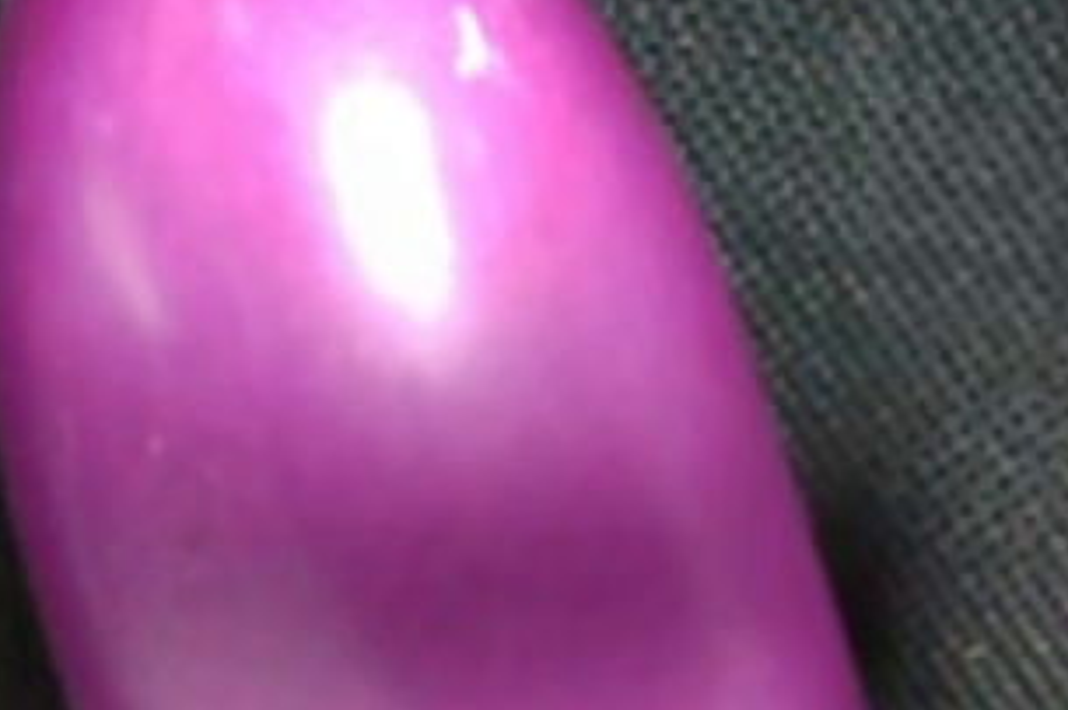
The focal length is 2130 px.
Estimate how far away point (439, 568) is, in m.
0.12
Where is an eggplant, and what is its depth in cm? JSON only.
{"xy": [390, 393], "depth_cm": 12.0}
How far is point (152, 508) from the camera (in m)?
0.12
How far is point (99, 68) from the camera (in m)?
0.12
